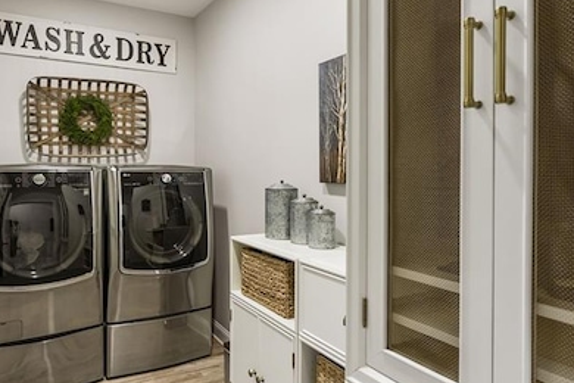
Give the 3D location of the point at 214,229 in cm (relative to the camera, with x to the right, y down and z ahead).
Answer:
(-59, 29, 337)

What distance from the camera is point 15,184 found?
7.79 feet

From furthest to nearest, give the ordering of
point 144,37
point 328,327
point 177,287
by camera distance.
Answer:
point 144,37 > point 177,287 > point 328,327

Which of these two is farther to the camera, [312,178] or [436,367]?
[312,178]

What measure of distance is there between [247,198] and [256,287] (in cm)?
102

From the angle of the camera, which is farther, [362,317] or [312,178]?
[312,178]

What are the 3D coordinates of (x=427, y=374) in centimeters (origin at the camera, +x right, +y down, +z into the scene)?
(28, 37, 93)

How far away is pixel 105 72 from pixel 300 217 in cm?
228

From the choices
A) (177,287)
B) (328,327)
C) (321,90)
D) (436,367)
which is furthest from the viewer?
(177,287)

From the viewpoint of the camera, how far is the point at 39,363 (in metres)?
2.51

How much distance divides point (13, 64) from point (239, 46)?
1711 millimetres

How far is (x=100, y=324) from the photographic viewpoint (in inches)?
109

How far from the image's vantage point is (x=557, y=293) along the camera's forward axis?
29.6 inches

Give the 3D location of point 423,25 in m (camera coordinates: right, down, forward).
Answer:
(0.28, -0.35, 0.93)

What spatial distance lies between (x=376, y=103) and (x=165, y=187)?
7.06 feet

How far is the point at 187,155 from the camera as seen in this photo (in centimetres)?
384

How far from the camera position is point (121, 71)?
3470mm

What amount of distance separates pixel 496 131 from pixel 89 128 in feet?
10.4

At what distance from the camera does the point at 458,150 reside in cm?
87

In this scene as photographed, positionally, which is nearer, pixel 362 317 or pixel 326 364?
pixel 362 317

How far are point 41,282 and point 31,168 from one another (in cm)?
68

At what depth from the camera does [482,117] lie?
0.82 m

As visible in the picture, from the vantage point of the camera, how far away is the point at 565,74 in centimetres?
72
